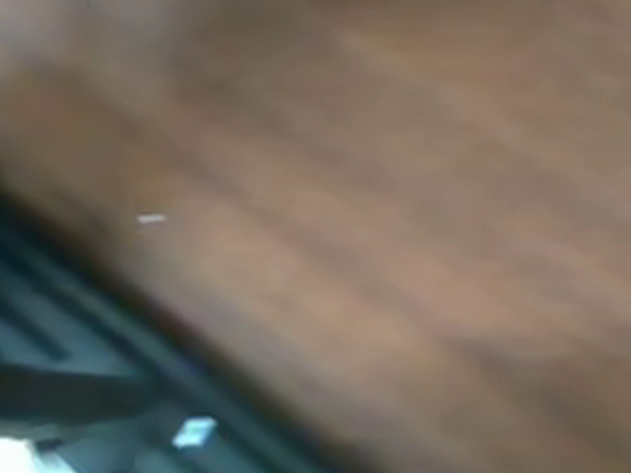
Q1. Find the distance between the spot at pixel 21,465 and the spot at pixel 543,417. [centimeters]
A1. Roughly 22.8 centimeters.

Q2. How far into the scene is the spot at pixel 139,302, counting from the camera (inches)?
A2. It's about 16.5 inches away.

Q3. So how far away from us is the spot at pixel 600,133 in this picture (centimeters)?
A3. 37.4 centimeters or so.

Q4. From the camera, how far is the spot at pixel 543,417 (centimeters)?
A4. 36.1 centimeters, roughly.

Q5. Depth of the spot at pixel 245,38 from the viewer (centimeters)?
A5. It's roughly 42.9 centimeters from the lens.

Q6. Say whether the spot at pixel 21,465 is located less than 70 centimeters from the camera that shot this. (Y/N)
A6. Y

